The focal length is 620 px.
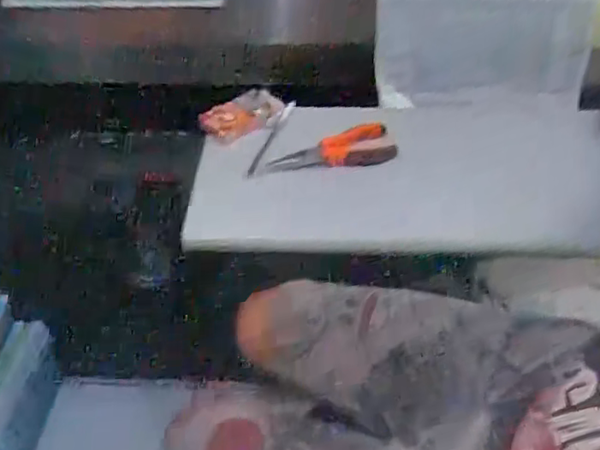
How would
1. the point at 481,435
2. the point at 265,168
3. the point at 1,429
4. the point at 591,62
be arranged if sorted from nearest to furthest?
the point at 481,435 < the point at 265,168 < the point at 591,62 < the point at 1,429

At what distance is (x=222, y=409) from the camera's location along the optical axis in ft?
1.887

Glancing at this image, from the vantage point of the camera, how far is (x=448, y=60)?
86.5cm

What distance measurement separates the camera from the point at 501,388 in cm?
52.4

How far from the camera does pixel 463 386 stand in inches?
21.04

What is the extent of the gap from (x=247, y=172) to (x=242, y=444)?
0.338 m

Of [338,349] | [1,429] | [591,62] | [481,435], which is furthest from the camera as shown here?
[1,429]

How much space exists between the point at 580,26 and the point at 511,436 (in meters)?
0.572

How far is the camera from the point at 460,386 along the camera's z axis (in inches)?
21.08

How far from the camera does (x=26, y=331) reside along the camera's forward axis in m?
1.075

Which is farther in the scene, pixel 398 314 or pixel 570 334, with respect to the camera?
pixel 398 314

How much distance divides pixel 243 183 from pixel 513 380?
0.385 meters

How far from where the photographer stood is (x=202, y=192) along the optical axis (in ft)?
2.459

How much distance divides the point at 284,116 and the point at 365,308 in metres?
0.317

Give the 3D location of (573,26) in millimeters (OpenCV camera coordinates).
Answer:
(362, -264, 817)

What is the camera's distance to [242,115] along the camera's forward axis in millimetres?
790

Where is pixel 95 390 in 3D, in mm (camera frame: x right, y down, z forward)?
(-379, 307, 1141)

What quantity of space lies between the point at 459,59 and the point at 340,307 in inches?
17.44

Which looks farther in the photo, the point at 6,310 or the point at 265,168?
the point at 6,310

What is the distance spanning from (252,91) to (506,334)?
46.8 cm

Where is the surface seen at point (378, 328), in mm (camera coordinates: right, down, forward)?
(74, 97, 579)

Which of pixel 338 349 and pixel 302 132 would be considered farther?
pixel 302 132

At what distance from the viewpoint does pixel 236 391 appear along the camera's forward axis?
0.582m
